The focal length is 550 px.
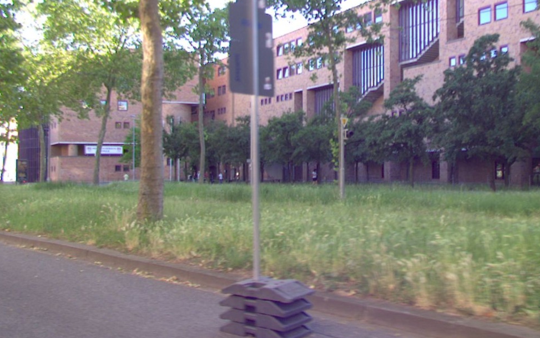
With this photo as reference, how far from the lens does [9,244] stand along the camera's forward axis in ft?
40.4

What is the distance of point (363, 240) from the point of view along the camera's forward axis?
25.0ft

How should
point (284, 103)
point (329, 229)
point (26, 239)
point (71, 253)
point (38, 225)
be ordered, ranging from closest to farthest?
point (329, 229) → point (71, 253) → point (26, 239) → point (38, 225) → point (284, 103)

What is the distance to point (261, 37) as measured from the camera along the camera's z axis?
516 cm

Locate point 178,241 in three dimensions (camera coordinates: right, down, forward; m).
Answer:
(-1.39, 1.09, 8.89)

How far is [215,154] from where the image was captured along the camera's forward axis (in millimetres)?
52885

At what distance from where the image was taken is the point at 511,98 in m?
32.5

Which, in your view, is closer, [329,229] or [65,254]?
[329,229]

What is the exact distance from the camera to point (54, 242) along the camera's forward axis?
37.1ft

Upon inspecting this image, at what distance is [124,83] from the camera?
3691cm

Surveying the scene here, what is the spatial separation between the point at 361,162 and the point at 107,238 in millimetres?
37412

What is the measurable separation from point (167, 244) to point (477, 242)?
5.03 meters

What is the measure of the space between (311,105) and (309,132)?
100ft

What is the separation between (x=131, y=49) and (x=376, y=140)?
57.4 ft

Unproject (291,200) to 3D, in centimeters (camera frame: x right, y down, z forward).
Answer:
(87, 121, 2171)

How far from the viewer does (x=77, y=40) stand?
42.7 m

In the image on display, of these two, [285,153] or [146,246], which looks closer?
[146,246]

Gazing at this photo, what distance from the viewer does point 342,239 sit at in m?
8.10

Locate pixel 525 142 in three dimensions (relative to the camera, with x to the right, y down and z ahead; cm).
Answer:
(1812, -186, 3723)

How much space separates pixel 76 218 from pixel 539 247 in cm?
1146

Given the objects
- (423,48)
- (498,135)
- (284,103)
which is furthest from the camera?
(284,103)

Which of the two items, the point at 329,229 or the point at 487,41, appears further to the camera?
the point at 487,41

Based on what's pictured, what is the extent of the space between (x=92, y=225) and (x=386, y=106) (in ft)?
81.6
